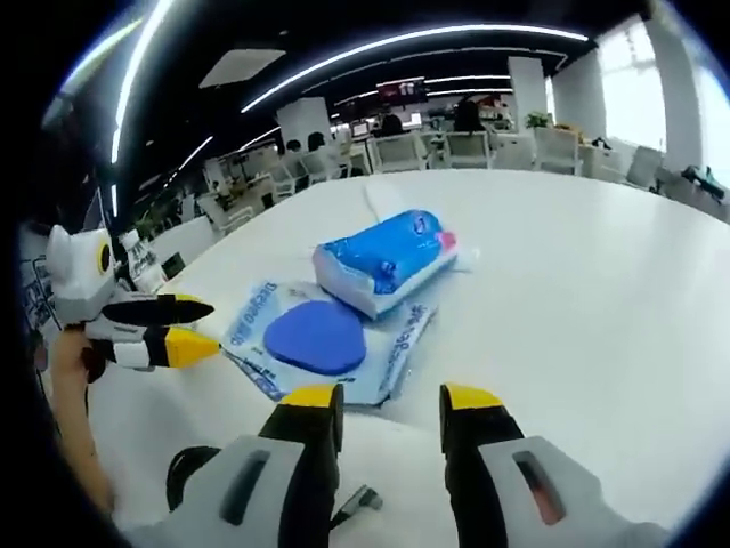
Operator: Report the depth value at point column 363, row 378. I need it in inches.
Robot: 6.8
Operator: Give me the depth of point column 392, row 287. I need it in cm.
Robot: 20.6
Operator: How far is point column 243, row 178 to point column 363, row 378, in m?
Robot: 5.800
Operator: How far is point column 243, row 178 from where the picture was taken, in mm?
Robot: 4408
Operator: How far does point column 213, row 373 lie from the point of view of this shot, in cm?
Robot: 20.3
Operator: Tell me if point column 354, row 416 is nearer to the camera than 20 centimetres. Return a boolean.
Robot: true
